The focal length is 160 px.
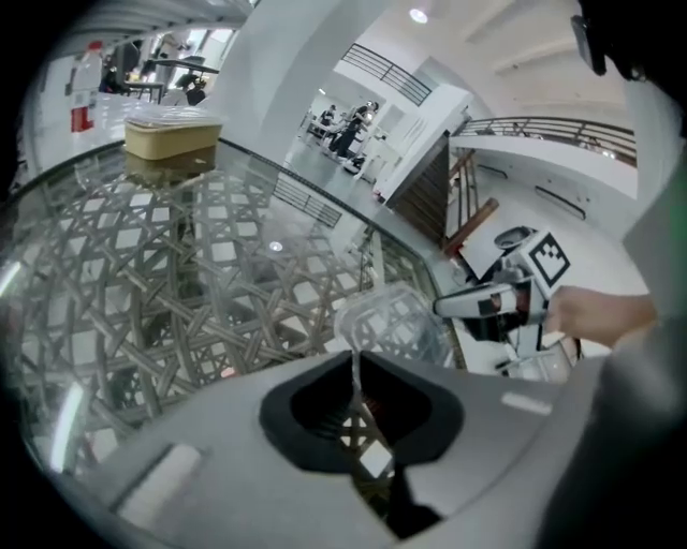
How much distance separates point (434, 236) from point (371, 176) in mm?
1946

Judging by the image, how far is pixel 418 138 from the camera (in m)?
2.006

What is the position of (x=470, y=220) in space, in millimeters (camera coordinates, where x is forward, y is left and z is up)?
(2527, -2248, 998)

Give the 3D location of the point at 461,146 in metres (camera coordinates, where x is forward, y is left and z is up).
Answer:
(3.558, -3.366, 3.876)

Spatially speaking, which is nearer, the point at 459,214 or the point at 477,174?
the point at 459,214

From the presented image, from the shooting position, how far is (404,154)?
223.7 centimetres

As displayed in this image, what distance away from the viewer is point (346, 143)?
3.012 metres

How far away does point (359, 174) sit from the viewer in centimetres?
244.1

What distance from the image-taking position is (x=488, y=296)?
180 millimetres

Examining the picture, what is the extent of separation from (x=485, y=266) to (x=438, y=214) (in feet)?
6.036

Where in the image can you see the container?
(394, 321)

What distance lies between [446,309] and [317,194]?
0.990 feet

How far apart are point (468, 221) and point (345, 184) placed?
94.07 inches

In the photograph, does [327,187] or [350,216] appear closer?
[350,216]

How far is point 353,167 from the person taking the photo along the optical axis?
2.583 metres

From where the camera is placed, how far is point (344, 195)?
1.586m

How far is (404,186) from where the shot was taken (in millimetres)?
2167
